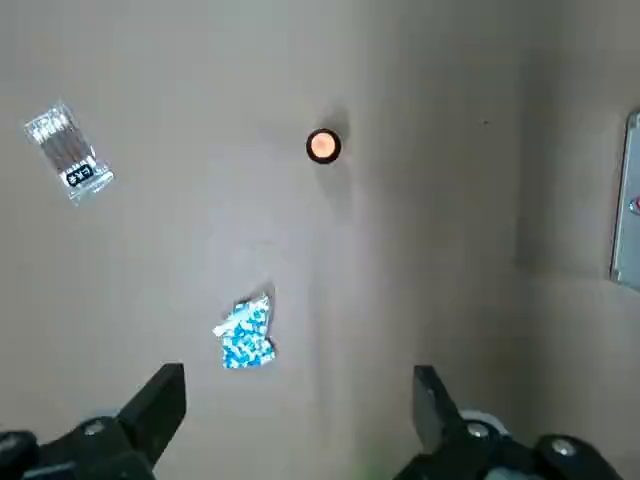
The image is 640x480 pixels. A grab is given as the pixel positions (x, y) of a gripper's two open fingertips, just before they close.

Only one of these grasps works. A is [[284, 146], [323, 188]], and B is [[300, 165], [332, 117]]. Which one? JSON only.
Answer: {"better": "B", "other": "misses"}

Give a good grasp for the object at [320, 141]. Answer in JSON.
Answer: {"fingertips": [[299, 151], [348, 142]]}

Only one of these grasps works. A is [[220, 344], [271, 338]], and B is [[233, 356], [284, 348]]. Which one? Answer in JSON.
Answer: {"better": "A", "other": "finger_hits_object"}

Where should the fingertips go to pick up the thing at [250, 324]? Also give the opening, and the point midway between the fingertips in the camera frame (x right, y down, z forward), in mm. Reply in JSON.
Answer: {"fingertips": [[219, 340], [271, 338]], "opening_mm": 83, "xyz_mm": [-122, 150, 618]}

